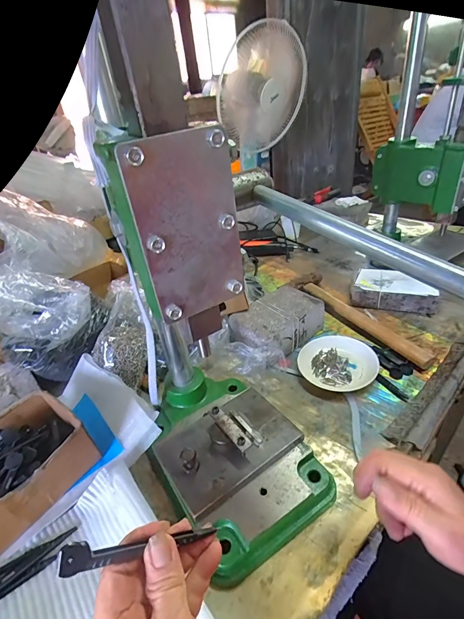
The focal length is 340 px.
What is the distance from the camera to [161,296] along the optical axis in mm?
251

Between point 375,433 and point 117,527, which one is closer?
point 117,527

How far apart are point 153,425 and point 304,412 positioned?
0.210 metres

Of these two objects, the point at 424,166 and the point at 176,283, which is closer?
the point at 176,283

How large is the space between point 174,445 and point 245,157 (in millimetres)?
1288

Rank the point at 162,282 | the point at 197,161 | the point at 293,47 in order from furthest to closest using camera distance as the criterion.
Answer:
the point at 293,47 > the point at 162,282 > the point at 197,161

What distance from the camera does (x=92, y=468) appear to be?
0.429m

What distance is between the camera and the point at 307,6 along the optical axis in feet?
4.257

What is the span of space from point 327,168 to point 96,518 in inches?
71.84

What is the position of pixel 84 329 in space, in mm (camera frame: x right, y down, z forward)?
(-242, 33, 557)

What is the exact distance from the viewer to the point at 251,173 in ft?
0.998

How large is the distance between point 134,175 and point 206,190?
5.0 cm

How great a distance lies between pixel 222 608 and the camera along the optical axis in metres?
0.315

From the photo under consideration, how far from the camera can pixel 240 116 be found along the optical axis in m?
1.230

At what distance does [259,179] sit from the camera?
0.305 m

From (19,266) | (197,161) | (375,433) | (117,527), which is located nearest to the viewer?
(197,161)

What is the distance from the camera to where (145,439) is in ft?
1.427

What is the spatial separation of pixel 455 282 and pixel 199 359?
437 mm

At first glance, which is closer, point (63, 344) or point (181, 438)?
point (181, 438)

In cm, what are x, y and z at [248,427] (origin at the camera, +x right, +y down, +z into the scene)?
(1.9, 14.2, 41.0)

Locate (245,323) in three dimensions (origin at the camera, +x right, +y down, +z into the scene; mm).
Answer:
(23, 23, 566)

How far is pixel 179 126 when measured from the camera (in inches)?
8.24

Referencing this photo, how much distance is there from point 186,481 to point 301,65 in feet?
4.153
